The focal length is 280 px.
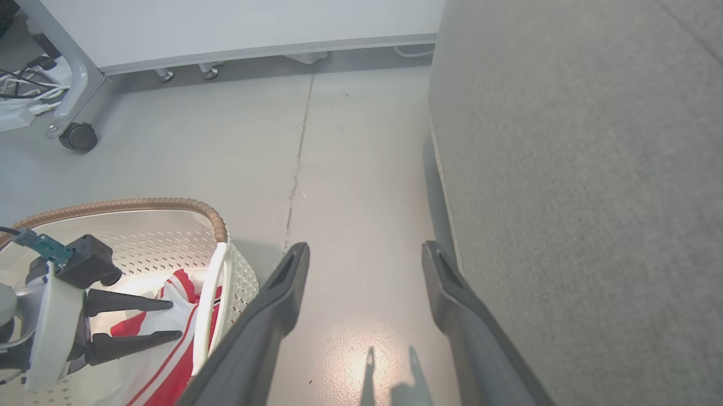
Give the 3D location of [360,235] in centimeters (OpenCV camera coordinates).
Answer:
(0.2, 4.9, 41.0)

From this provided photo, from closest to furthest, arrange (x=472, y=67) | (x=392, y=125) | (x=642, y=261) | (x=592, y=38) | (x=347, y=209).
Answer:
(x=642, y=261)
(x=592, y=38)
(x=472, y=67)
(x=347, y=209)
(x=392, y=125)

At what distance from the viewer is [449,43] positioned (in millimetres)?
269

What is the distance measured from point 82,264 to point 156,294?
212mm

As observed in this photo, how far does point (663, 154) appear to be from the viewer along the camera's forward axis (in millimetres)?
90

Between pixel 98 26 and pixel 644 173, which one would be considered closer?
pixel 644 173

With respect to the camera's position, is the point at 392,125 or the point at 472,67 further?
the point at 392,125

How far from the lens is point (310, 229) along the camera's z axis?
0.422 m

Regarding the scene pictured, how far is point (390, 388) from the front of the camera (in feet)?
1.010

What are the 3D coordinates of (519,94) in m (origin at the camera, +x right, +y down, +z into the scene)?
(0.093, -0.063, 0.159)

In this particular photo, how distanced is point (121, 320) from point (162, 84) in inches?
21.92

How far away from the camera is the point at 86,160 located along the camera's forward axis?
54.0cm

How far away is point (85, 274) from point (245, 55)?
52.6 cm

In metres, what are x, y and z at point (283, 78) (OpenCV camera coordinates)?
(-0.169, -0.280, 0.619)

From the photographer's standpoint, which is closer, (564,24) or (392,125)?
(564,24)

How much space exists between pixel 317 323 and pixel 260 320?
1.012 ft

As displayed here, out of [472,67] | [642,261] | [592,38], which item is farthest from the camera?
[472,67]

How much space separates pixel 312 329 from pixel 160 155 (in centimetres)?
45.0

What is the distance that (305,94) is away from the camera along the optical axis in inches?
22.99

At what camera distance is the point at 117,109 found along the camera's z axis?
2.021ft

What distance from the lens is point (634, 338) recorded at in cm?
9.2

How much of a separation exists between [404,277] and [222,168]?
37.1 centimetres

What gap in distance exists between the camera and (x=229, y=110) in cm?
58.1
